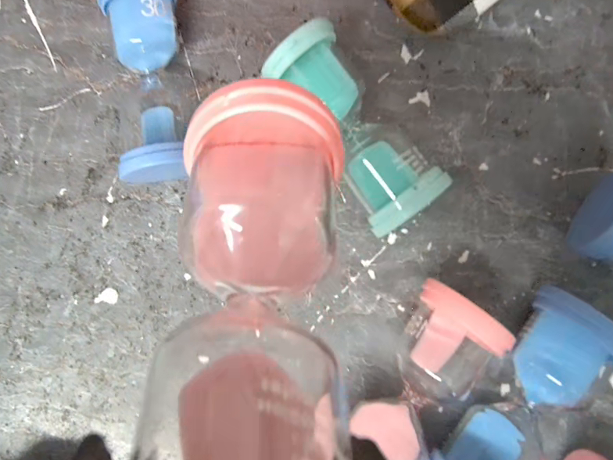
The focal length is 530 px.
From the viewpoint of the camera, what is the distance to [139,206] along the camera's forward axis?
0.938 feet

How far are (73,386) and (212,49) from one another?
18.9 cm

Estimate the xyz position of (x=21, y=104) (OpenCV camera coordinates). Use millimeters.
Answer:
(-169, -69, 285)

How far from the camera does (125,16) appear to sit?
10.04 inches

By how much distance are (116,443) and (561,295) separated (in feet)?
0.75

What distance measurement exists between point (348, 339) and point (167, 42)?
0.17 m

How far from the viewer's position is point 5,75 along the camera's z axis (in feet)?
0.94

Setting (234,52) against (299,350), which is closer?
(299,350)

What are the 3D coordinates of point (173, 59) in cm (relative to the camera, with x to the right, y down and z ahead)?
(-7.8, -9.2, 28.7)

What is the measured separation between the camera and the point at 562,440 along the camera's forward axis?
29.0cm

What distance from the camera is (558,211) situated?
29.2 cm

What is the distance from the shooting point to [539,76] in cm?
29.2

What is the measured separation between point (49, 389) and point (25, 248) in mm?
73

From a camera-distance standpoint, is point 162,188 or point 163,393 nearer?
point 163,393

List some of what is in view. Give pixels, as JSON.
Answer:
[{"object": "pink hourglass", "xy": [259, 261]}]

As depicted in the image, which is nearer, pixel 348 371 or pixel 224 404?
pixel 224 404

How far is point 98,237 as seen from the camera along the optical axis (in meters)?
0.28

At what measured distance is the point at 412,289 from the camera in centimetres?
29.0
